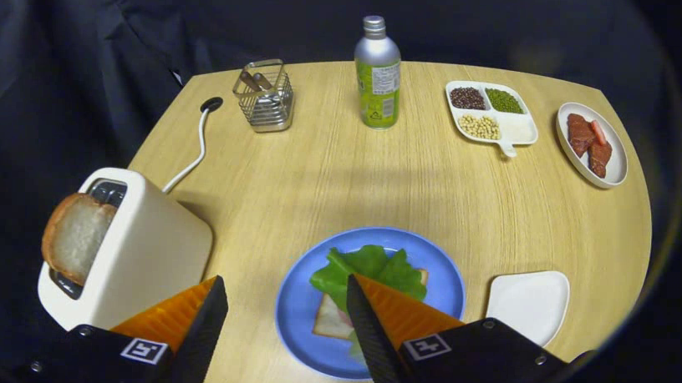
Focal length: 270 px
Give me the range from the camera to the wooden table at (279, 183). Approx. 39.8 centimetres.
Give me the range from the camera to the white toaster at (145, 256). Approx. 21.1 centimetres.
Give me the range from the camera to the leafy greens at (368, 269). Approx. 28.5 centimetres.
Give me the range from the camera to the point at (428, 118). Approx. 44.0 centimetres.
Give me the range from the camera to the point at (298, 25). Approx. 56.8 centimetres.
Give me the range from the camera to the blue plate at (302, 296). Approx. 29.1 centimetres.
Please estimate how far the green bottle at (377, 75) lies from the wooden table at (279, 183). Approx. 22.6 centimetres.
